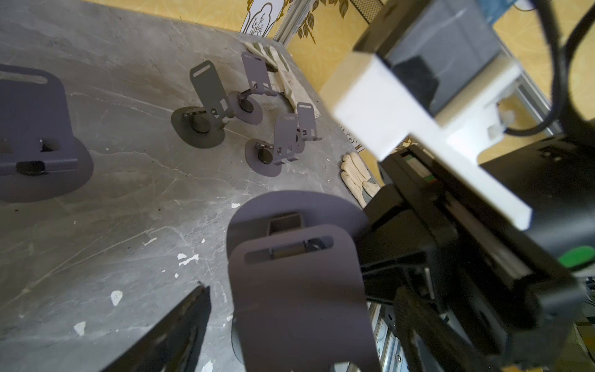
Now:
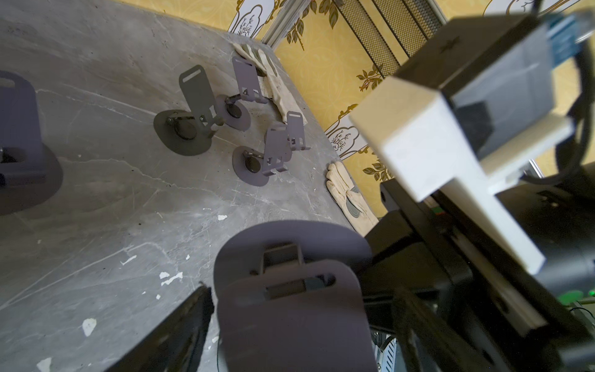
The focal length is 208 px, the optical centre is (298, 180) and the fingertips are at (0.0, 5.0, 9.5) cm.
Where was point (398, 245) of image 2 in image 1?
[390, 214]
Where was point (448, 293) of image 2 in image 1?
[435, 254]
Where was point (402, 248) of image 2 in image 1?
[393, 216]
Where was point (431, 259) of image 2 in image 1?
[418, 223]
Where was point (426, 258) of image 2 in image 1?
[414, 223]
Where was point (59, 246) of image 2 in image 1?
[91, 227]
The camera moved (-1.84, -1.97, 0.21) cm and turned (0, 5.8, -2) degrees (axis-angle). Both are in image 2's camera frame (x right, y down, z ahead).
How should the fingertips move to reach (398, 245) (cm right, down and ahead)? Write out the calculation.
Match in image 1: (390, 214)
Lens distortion: small
With the camera's turn undone = (390, 214) rotated by (0, -5.8, 2) degrees = (365, 215)
Disparity in x = 365 - 398 = -33 px
Pixels from centre = 365 - 298 = 67 px
Depth = (focal length * move right - pixels from centre * move ahead) / disparity = (208 * (-1.84) - 67 * 0.21) / (-33) = (-382.72 - 14.07) / (-33) = -396.79 / (-33) = 12.0 cm
Right of the camera: about 5.7 cm
Down from the camera: about 3.5 cm
From the fingertips = (right, down, depth) - fingertips = (5.7, 3.5, 12.0) - (0.0, 5.0, 9.5) = (5.7, -1.5, 2.5) cm
Is that point where the fingertips would close? no
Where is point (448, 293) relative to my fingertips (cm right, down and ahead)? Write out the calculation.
Match in image 1: (435, 254)
Lens distortion: small
With the camera's turn undone = (435, 254) rotated by (0, -5.8, 2) degrees = (404, 254)
Disparity in x = 404 - 448 = -44 px
Pixels from centre = 404 - 298 = 106 px
Depth = (focal length * move right - pixels from centre * move ahead) / disparity = (208 * (-1.84) - 106 * 0.21) / (-44) = (-382.72 - 22.26) / (-44) = -404.98 / (-44) = 9.2 cm
Right of the camera: about 6.7 cm
Down from the camera: about 4.7 cm
From the fingertips = (right, down, depth) - fingertips = (6.7, 4.7, 9.2) - (0.0, 5.0, 9.5) = (6.7, -0.3, -0.3) cm
Is that point where the fingertips would close? no
